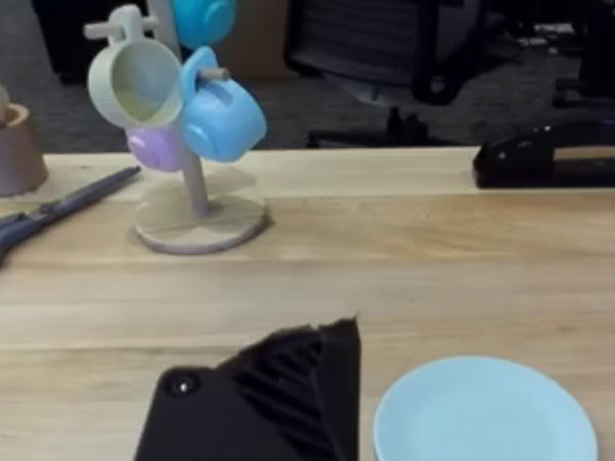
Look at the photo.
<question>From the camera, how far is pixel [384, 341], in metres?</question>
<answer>Maybe 0.441 m.</answer>
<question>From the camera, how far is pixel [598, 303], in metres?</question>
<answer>Maybe 0.459 m.</answer>
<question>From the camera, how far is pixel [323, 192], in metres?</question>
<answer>Maybe 0.604 m.</answer>
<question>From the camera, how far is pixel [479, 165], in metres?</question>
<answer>Maybe 0.593 m.</answer>
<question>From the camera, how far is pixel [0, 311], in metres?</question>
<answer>Maybe 0.491 m.</answer>
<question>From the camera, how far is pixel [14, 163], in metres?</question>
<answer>Maybe 0.613 m.</answer>
